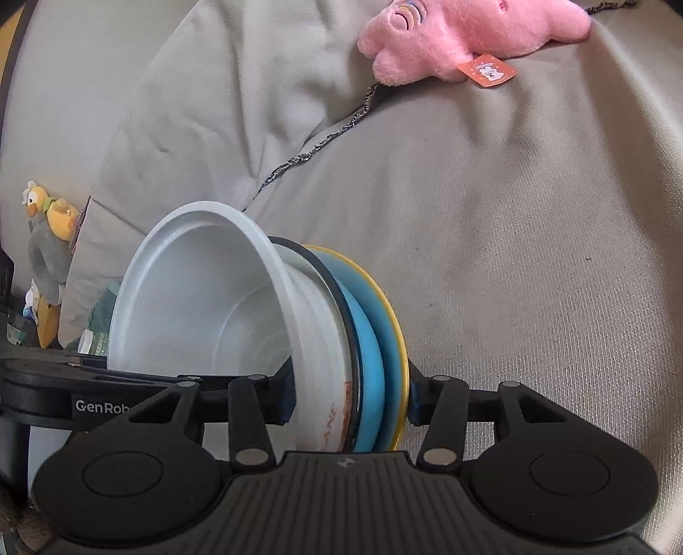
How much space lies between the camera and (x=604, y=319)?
0.111m

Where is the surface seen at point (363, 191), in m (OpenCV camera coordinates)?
(0.015, -0.084, 0.271)

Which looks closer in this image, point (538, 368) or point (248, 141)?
point (538, 368)

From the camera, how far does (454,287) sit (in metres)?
0.174

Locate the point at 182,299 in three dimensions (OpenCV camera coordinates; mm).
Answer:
(-87, 6, 154)

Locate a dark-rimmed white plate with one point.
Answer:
(328, 341)

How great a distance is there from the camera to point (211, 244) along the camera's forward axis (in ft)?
0.473

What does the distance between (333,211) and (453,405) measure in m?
0.240

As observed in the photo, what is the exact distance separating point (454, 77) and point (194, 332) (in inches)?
12.10

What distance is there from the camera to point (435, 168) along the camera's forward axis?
0.730 ft

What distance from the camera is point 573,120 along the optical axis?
151 mm

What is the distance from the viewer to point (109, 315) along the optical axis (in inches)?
25.37

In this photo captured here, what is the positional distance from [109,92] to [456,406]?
876 millimetres

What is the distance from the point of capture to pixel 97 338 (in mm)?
493

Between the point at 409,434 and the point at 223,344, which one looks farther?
the point at 223,344

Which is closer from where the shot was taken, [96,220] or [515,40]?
[515,40]

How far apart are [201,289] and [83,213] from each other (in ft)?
2.316

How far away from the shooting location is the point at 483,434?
131 mm

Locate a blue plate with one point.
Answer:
[366, 341]
